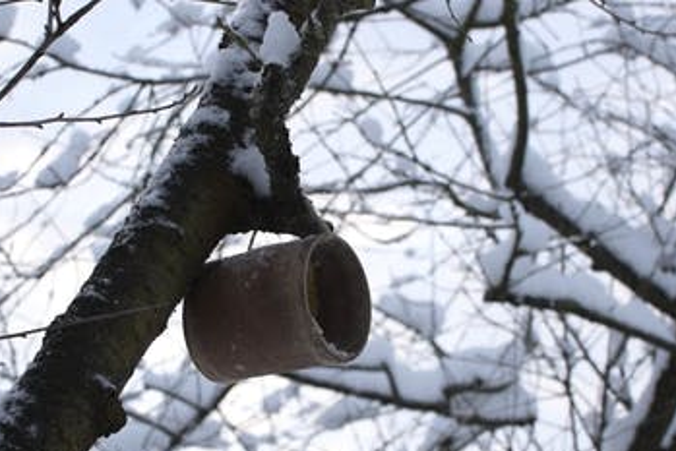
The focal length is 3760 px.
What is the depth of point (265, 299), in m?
2.830
